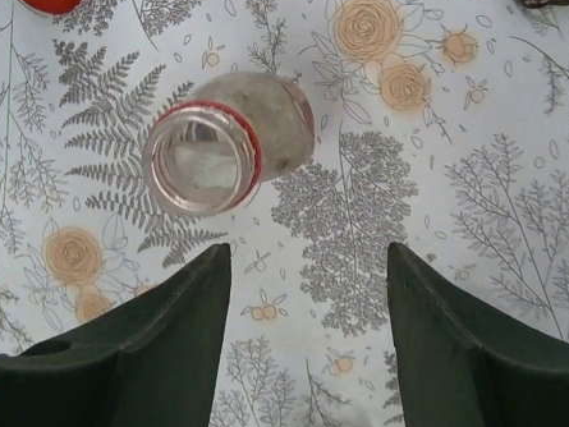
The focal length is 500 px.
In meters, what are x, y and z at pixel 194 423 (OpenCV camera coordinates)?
(-0.019, 0.044, 0.109)

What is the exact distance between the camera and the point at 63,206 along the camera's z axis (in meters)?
0.333

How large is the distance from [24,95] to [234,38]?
5.46 inches

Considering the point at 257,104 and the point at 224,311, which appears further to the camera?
the point at 257,104

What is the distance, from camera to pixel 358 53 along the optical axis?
29.0 centimetres

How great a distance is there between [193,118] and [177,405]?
104 mm

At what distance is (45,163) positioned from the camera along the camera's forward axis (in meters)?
0.328

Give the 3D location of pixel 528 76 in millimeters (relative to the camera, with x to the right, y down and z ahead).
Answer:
(143, -80, 281)

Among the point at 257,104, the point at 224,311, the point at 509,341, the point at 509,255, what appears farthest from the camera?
the point at 509,255

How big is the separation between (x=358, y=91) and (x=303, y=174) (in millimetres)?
60

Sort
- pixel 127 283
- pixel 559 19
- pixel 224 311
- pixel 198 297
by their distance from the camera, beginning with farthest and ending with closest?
pixel 127 283 > pixel 559 19 > pixel 224 311 > pixel 198 297

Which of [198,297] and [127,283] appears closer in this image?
[198,297]

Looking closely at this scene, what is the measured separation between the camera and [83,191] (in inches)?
12.97

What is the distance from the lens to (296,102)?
9.15 inches

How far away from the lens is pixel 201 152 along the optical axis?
177mm

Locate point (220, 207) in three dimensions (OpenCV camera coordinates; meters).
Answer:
(-0.022, -0.002, 0.179)

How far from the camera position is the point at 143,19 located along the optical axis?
0.301 m

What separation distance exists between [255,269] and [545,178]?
0.188m

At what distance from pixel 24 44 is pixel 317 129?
18.9cm

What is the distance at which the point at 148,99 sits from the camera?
1.021 feet

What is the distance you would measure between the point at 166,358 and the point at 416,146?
0.792 feet

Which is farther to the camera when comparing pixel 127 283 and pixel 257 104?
pixel 127 283

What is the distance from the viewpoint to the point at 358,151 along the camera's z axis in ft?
0.994
